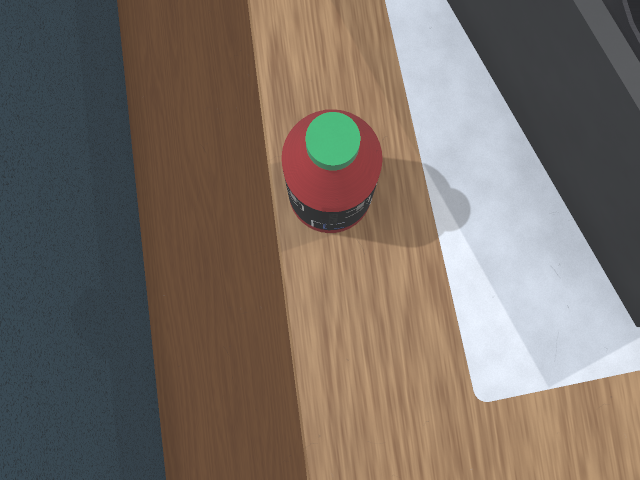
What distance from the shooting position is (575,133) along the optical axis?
51.8 centimetres

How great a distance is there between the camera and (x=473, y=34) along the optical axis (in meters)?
0.60

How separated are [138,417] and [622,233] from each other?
81.5 centimetres

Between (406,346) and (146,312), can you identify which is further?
(146,312)

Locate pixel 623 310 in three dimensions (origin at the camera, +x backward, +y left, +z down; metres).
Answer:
(-0.584, -0.217, 0.050)

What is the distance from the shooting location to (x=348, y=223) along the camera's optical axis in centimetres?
56.4

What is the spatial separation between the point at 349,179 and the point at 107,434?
64.0cm

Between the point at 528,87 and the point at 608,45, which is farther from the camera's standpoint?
the point at 528,87

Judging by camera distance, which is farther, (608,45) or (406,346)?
(406,346)

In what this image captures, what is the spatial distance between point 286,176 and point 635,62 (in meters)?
0.20

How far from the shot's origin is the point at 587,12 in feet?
1.43

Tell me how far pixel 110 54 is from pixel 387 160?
815 millimetres

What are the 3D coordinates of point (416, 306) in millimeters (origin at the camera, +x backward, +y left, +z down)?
(-585, -69, 48)

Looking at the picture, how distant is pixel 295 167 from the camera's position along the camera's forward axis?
0.48 m

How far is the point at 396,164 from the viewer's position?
599mm

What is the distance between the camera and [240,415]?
129.8 centimetres

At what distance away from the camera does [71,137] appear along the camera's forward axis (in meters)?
1.00
